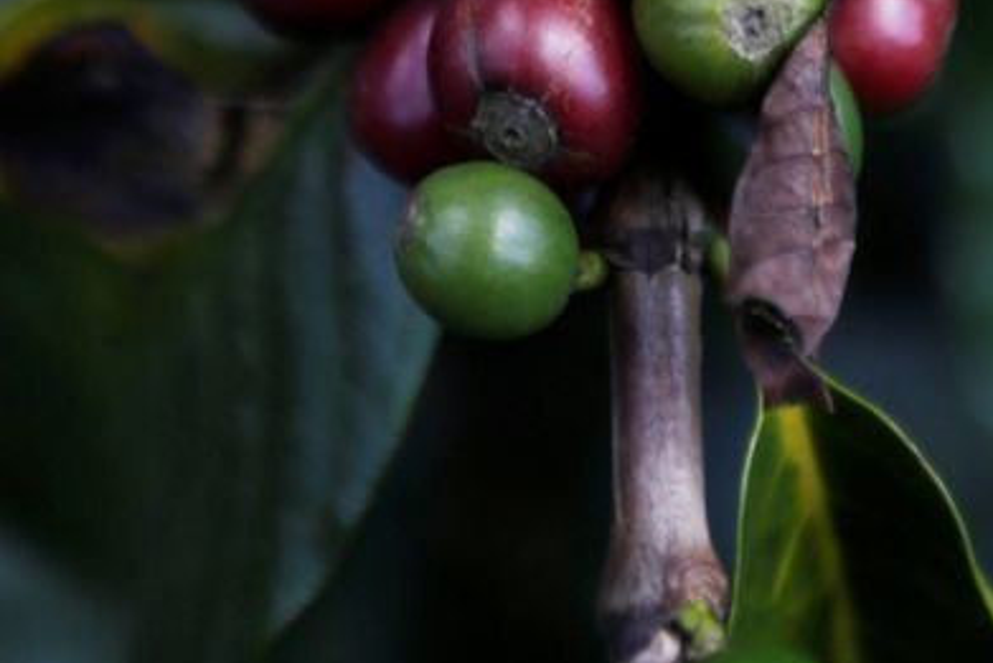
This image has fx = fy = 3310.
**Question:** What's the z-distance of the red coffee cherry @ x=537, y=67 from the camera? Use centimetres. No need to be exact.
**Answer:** 20 cm

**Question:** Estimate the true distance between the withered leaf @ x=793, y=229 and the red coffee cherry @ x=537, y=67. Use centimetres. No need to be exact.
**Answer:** 2 cm

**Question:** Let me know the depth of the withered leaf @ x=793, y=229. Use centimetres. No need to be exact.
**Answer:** 20 cm

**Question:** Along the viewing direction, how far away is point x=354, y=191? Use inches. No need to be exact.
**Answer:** 10 in

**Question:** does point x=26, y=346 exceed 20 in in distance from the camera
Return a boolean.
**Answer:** false

